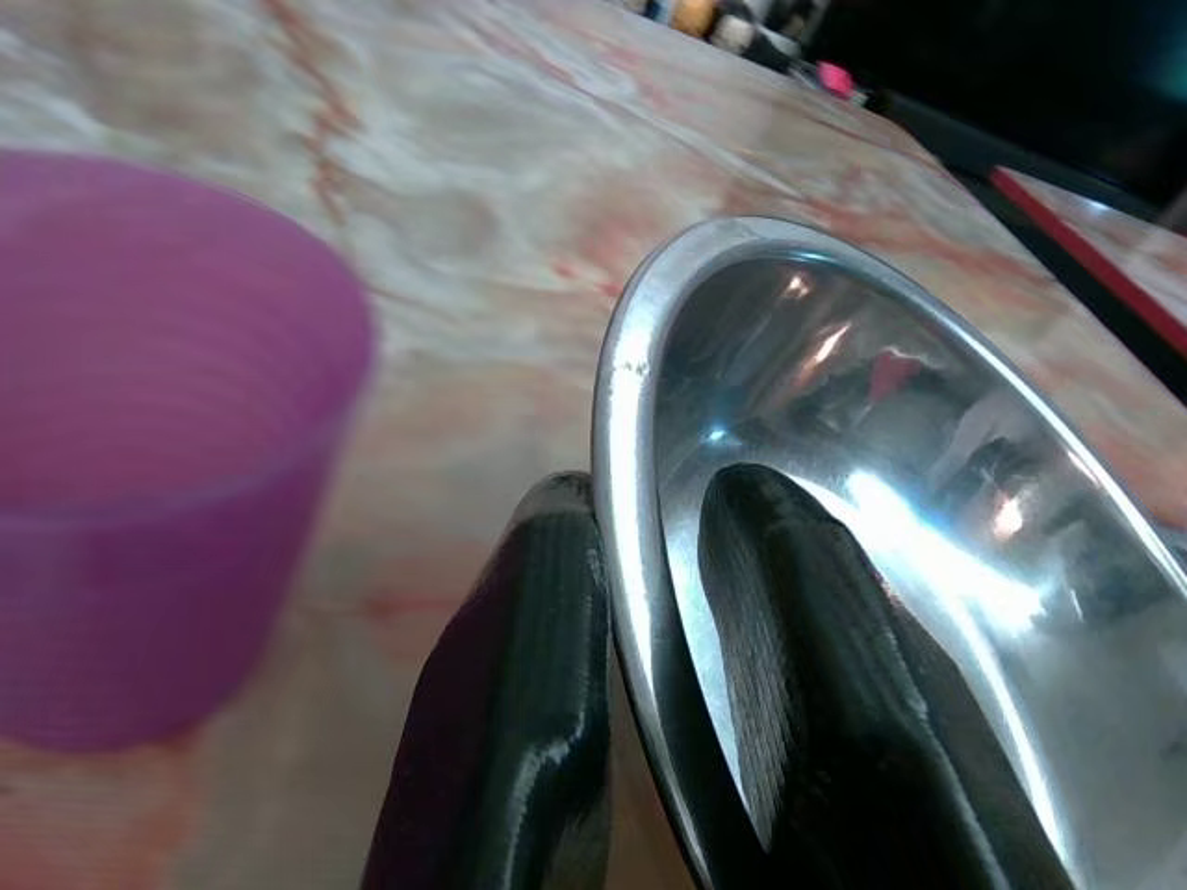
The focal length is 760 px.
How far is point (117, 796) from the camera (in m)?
0.130
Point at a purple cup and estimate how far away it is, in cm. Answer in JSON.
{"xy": [130, 573], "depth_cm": 8.6}
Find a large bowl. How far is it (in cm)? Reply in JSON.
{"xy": [765, 343], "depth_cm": 15.8}
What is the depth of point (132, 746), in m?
0.132
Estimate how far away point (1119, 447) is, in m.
0.412
